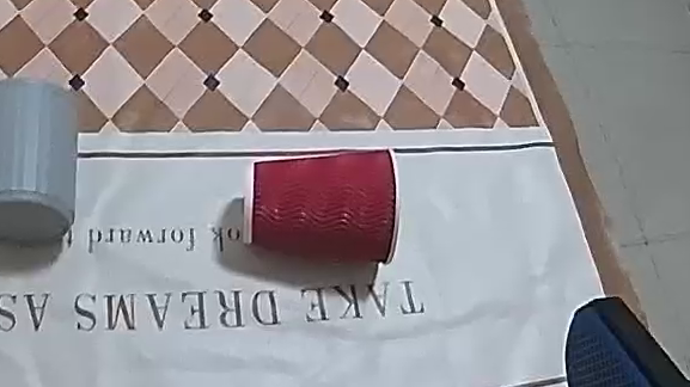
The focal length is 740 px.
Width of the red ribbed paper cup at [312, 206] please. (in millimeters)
107 millimeters
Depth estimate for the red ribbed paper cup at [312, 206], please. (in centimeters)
51.5 centimeters
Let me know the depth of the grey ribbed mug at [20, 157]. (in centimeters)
48.9 centimeters
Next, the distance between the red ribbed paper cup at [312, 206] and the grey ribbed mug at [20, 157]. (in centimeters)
20.6 centimeters
